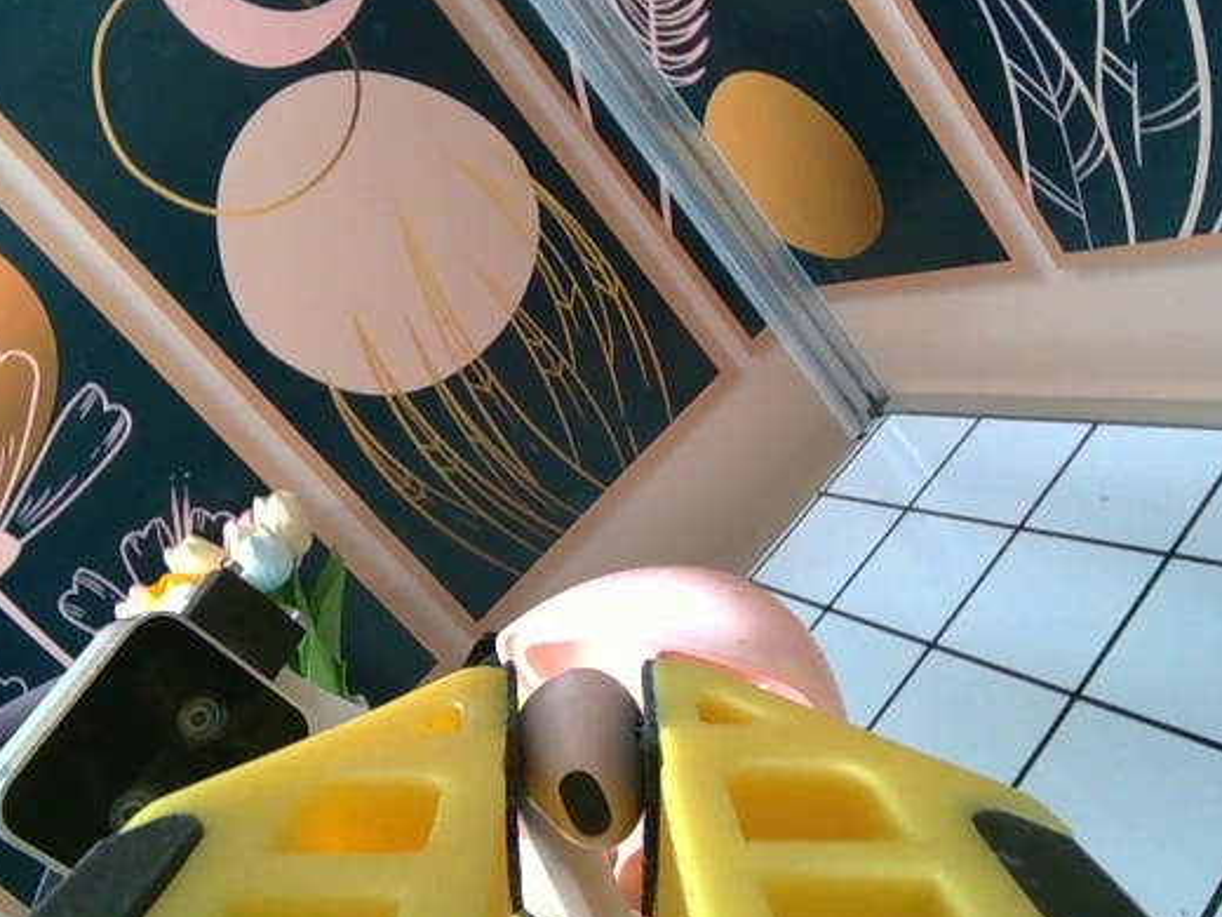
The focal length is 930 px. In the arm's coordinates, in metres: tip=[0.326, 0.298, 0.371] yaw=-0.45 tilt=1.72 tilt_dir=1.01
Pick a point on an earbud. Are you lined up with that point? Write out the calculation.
Earbud: pixel (583, 755)
Where the gripper would land if lowered vertically: (583, 719)
Offset right in the image ~ 0.001 m
Offset up in the image ~ -0.007 m
Image right, in the arm's axes = (cos(yaw), sin(yaw)) = (cos(-0.45), sin(-0.45)) = (0.900, -0.435)
Image up, in the arm's axes = (-sin(yaw), cos(yaw)) = (0.435, 0.900)
Move = offset right * image right + offset up * image up = 0.001 * (0.900, -0.435) + (-0.007) * (0.435, 0.900) = (-0.002, -0.007) m
New position = tip + move = (0.326, 0.298) + (-0.002, -0.007) = (0.324, 0.291) m
Length of the move = sqrt((-0.002)**2 + (-0.007)**2) = 0.007 m
Lined up (within 0.02 m)? 0.007 < 0.02, so yes
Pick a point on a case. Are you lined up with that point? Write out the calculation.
Case: pixel (696, 624)
Where the gripper would land if lowered vertically: (583, 719)
Offset right in the image ~ 0.011 m
Offset up in the image ~ 0.016 m
Image right, in the arm's axes = (cos(yaw), sin(yaw)) = (cos(-0.45), sin(-0.45)) = (0.900, -0.435)
Image up, in the arm's axes = (-sin(yaw), cos(yaw)) = (0.435, 0.900)
Move = offset right * image right + offset up * image up = 0.011 * (0.900, -0.435) + 0.016 * (0.435, 0.900) = (0.017, 0.010) m
New position = tip + move = (0.326, 0.298) + (0.017, 0.010) = (0.343, 0.308) m
Length of the move = sqrt(0.017**2 + 0.010**2) = 0.01972 m
Lined up (within 0.02 m)? 0.01972 < 0.02, so yes
